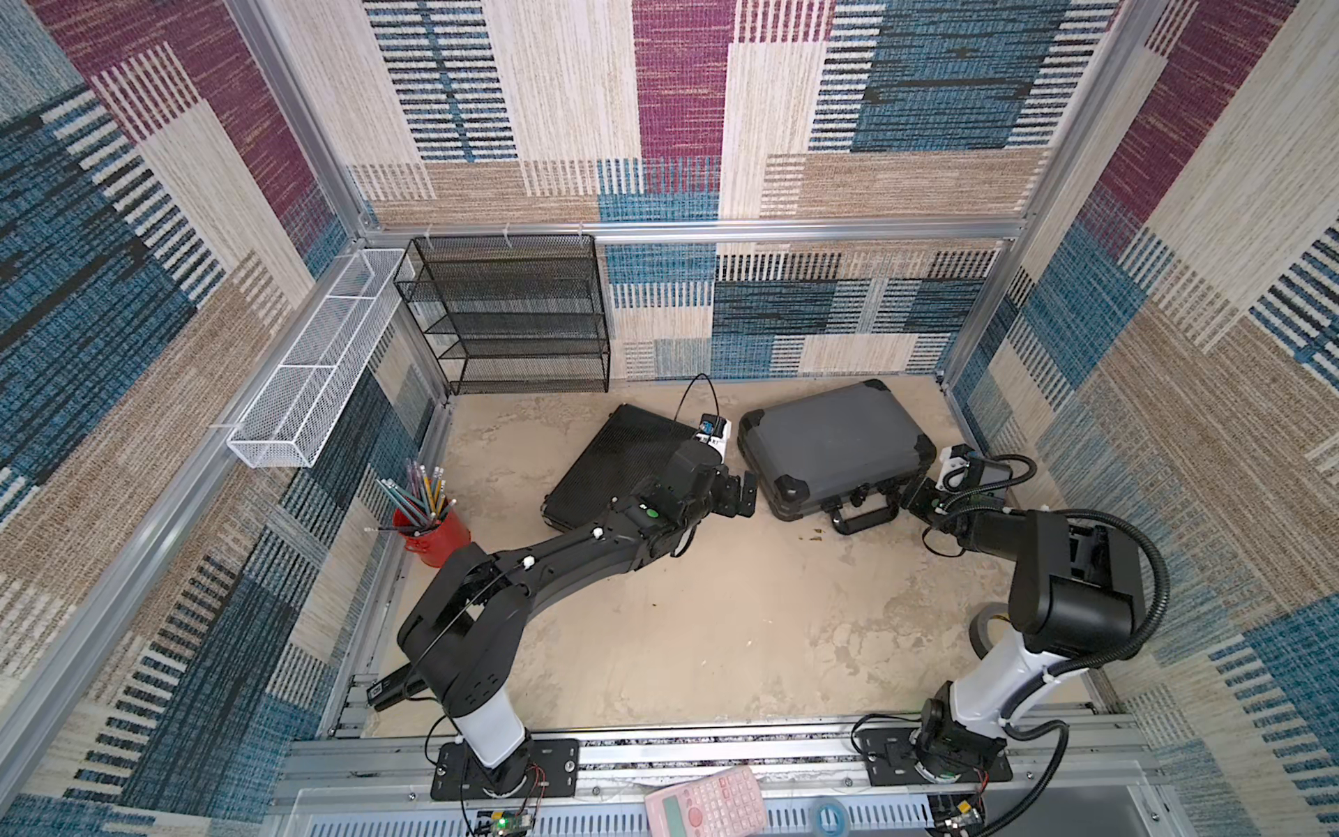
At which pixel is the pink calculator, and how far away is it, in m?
(728, 804), 0.710 m
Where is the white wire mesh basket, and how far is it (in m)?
(293, 416), 0.721 m
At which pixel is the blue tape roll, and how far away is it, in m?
(831, 819), 0.712 m
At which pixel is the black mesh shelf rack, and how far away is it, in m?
(495, 314), 1.113 m
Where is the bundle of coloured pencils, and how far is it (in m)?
(431, 505), 0.902 m
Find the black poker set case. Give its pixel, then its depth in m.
(602, 469), 1.025 m
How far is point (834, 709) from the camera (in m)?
0.80
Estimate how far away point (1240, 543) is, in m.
0.62
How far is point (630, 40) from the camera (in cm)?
73.8
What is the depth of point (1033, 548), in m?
0.53
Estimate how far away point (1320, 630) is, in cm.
54.7
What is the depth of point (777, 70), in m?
0.77
